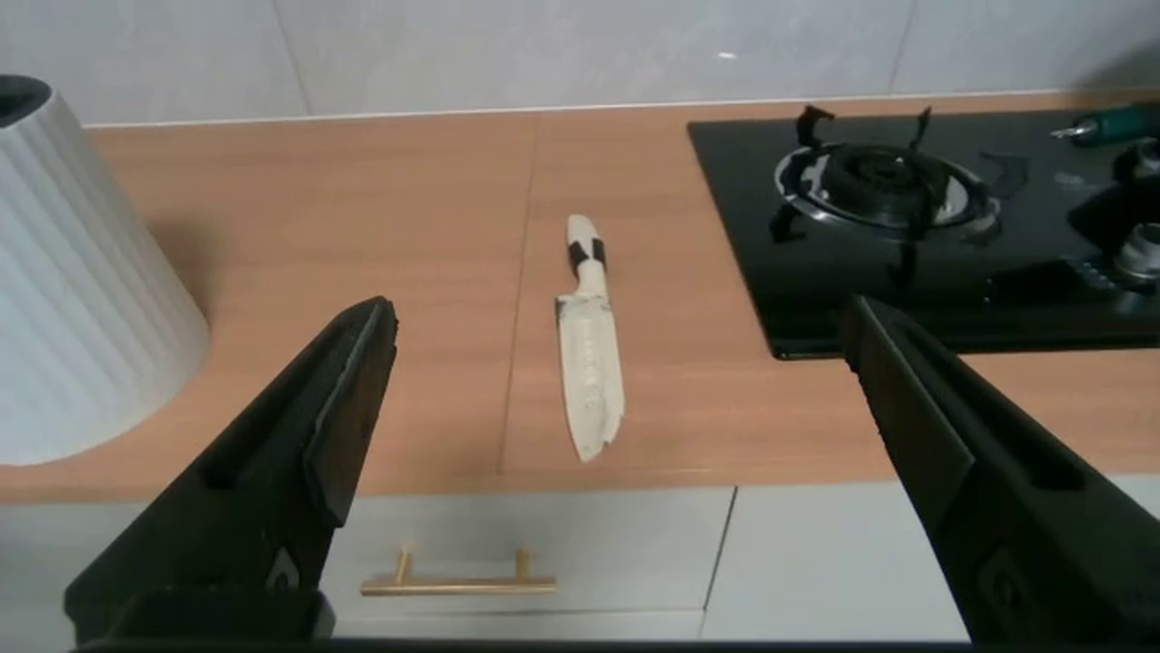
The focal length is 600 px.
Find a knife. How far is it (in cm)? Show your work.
Position in the image: (589, 345)
Edges: (558, 340), (616, 333)
Size in pixels = sqrt((616 - 558)**2 + (340 - 333)**2) = 58 px
True size ~ 4.0 cm
Distance = focal length * true size / size in pixels = 600 * 4.0 / 58 = 41.4 cm
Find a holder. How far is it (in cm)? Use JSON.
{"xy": [73, 272], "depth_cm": 34.9}
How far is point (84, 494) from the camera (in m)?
0.363
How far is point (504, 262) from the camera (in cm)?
49.6
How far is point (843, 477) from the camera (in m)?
0.349
